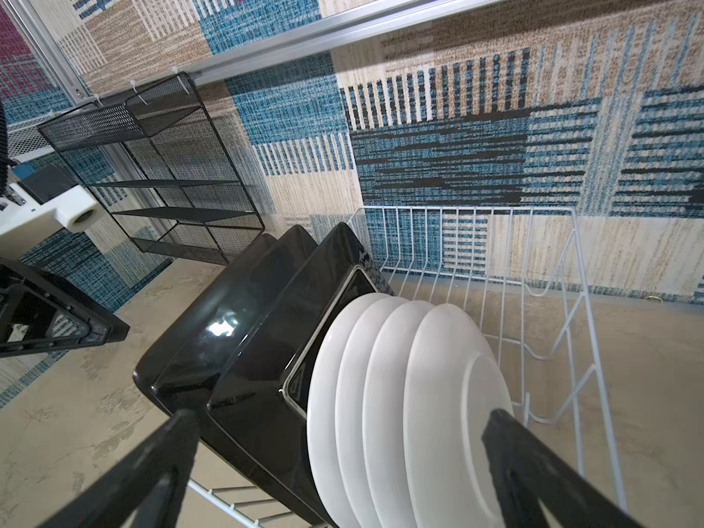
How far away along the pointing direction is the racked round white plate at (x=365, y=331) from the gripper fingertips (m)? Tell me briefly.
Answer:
Still 0.138 m.
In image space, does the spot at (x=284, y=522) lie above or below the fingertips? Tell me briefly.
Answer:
The spot at (x=284, y=522) appears below the fingertips in the photo.
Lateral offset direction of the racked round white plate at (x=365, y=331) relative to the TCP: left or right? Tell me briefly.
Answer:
From what I can see, right.
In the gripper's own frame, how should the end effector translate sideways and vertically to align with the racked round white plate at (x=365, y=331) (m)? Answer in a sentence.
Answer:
Shift 0.018 m right and 0.074 m down.
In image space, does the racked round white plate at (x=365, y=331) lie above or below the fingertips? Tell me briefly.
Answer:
The racked round white plate at (x=365, y=331) appears above the fingertips in the image.
